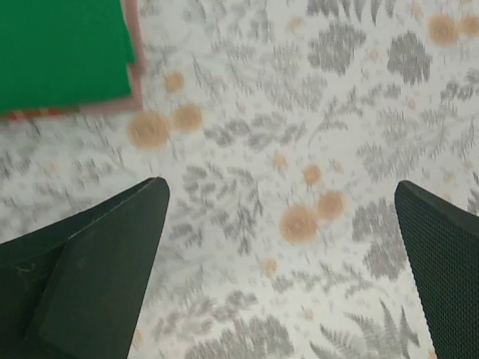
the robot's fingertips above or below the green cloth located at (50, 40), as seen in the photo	below
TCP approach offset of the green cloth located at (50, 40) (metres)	0.195
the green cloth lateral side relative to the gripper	left
